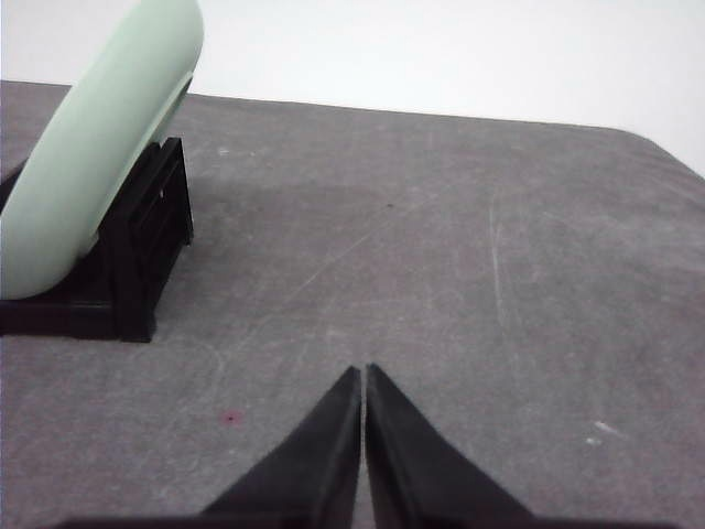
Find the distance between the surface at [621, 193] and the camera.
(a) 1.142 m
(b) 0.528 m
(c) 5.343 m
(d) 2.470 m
b
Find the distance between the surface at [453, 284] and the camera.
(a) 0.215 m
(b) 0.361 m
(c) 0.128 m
b
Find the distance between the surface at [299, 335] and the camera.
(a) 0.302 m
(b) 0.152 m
a
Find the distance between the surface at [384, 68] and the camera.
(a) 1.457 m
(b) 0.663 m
b
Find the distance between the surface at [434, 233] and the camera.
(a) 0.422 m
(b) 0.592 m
a
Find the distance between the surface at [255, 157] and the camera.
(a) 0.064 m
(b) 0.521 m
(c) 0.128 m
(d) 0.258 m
b
